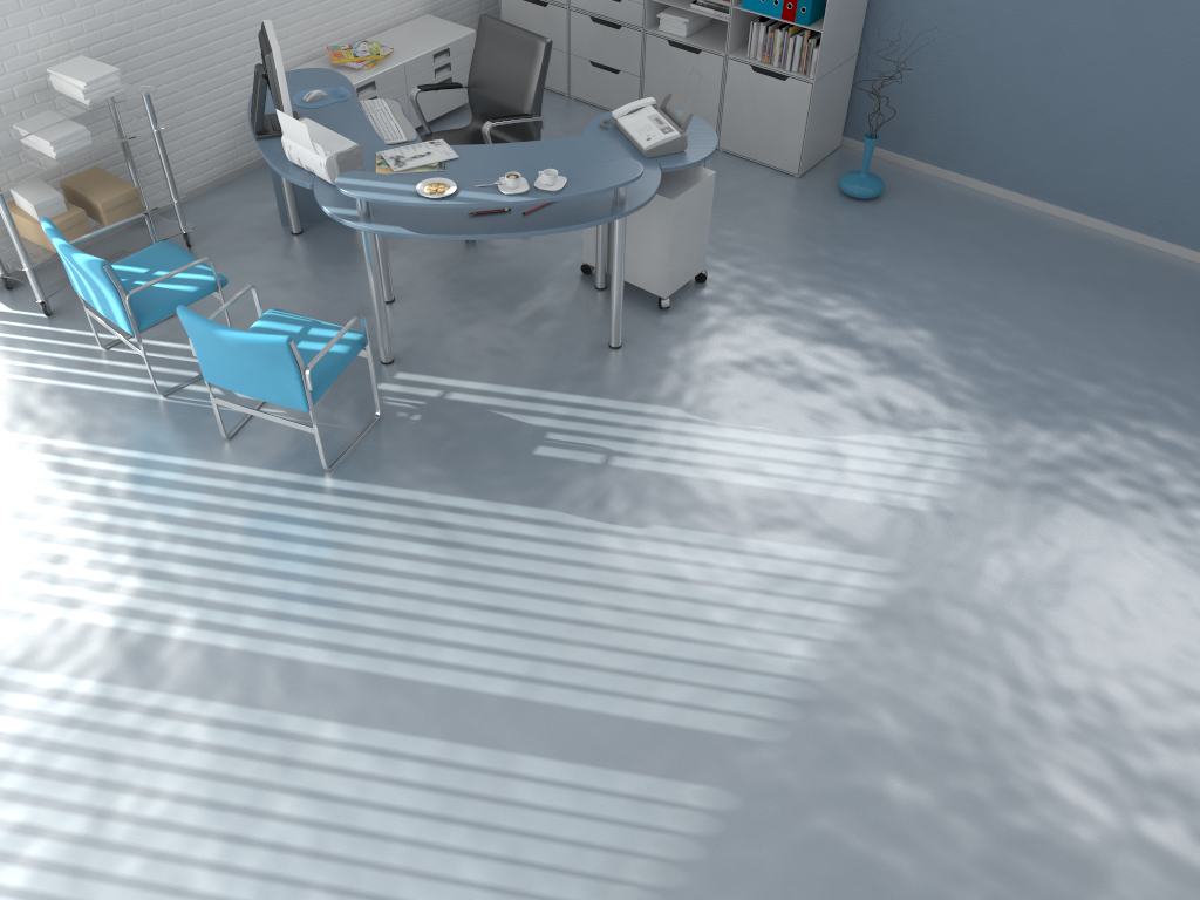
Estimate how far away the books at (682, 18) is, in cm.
617.0
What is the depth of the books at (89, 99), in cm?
482.5
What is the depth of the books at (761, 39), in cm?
586.3
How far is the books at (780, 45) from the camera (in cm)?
579.8
